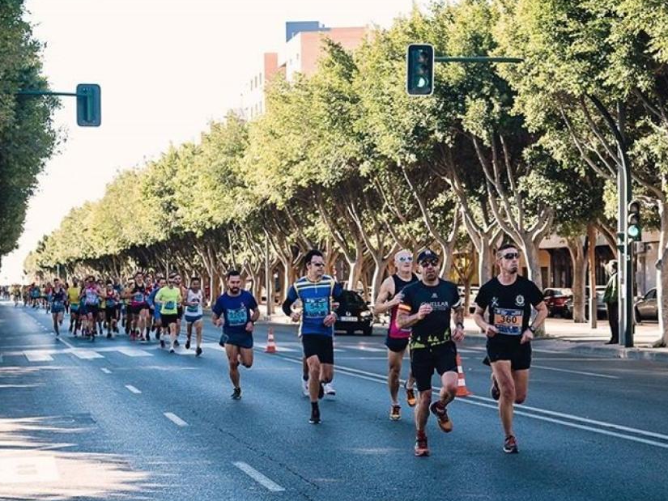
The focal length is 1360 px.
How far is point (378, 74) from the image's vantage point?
41369mm

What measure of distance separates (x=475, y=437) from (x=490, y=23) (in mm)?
25763

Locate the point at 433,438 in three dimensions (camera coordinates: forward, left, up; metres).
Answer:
(13.27, -0.97, -1.82)

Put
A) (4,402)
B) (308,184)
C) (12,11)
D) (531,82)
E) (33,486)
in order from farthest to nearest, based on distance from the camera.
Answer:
(308,184) → (531,82) → (12,11) → (4,402) → (33,486)

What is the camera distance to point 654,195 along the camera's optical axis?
36.1 meters

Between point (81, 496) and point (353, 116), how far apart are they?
1402 inches

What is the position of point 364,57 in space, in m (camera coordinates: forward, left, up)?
(45.69, -1.03, 6.50)

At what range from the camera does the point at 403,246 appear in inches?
2034

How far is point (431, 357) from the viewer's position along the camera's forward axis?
1222 cm

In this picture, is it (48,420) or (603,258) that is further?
(603,258)

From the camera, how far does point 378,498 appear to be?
963 cm

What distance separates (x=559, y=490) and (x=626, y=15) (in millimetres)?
17447

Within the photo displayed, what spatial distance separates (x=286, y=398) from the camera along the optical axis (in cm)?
1807

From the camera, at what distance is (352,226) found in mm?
57746

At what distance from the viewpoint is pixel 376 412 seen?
1601cm

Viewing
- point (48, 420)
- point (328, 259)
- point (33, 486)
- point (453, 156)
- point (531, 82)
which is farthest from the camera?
point (328, 259)

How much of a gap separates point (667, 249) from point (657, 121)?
4.41 m

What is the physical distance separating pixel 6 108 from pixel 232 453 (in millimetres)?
17130

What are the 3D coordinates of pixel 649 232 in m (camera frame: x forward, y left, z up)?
(66.72, -15.34, 0.87)

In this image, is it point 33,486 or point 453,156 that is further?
point 453,156

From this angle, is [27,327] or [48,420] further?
[27,327]

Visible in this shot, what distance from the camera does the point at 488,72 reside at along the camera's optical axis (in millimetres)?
36032

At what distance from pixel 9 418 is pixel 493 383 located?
6.62 metres
